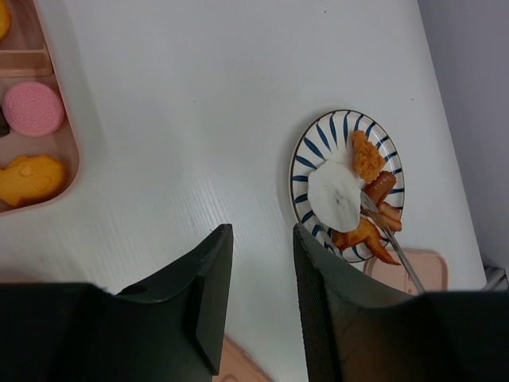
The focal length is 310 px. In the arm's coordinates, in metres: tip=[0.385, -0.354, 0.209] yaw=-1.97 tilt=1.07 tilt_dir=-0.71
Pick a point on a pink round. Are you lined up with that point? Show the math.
Pink round: pixel (33, 107)
Spot straight below the gripper: (171, 229)
Gap right in the image ≈ -0.120 m
Gap up in the image ≈ 0.097 m
Image right, in the arm's axes = (cos(yaw), sin(yaw)) = (cos(-1.97), sin(-1.97)) = (-0.389, -0.921)
Image up, in the arm's axes = (-sin(yaw), cos(yaw)) = (0.921, -0.389)
Move = gap right × image right + gap up × image up = -0.120 × (-0.389, -0.921) + 0.097 × (0.921, -0.389) = (0.136, 0.073) m
Goal = tip + move = (0.385, -0.354) + (0.136, 0.073) = (0.521, -0.281) m
Length of the move = √(0.136² + 0.073²) = 0.154 m
Lined up (within 0.02 m)? 0.154 ≥ 0.02, so no
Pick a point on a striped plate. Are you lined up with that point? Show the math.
Striped plate: pixel (324, 142)
Spot straight below the gripper: (171, 229)
Gap right in the image ≈ 0.189 m
Gap up in the image ≈ 0.111 m
Image right, in the arm's axes = (cos(yaw), sin(yaw)) = (cos(-1.97), sin(-1.97)) = (-0.389, -0.921)
Image up, in the arm's axes = (-sin(yaw), cos(yaw)) = (0.921, -0.389)
Move = gap right × image right + gap up × image up = 0.189 × (-0.389, -0.921) + 0.111 × (0.921, -0.389) = (0.029, -0.217) m
Goal = tip + move = (0.385, -0.354) + (0.029, -0.217) = (0.414, -0.571) m
Length of the move = √(0.029² + (-0.217)²) = 0.219 m
Lined up (within 0.02 m)? 0.219 ≥ 0.02, so no
